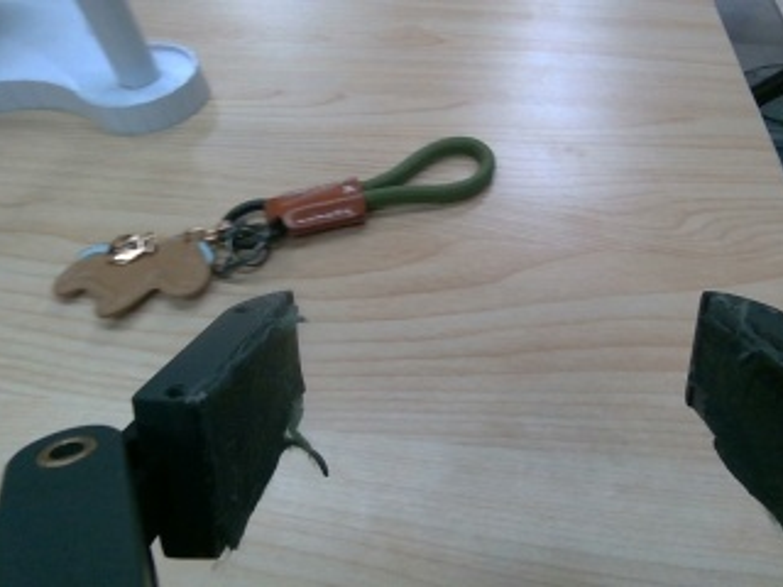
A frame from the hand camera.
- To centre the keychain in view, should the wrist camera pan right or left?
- left
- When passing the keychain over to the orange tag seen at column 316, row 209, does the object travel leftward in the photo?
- no
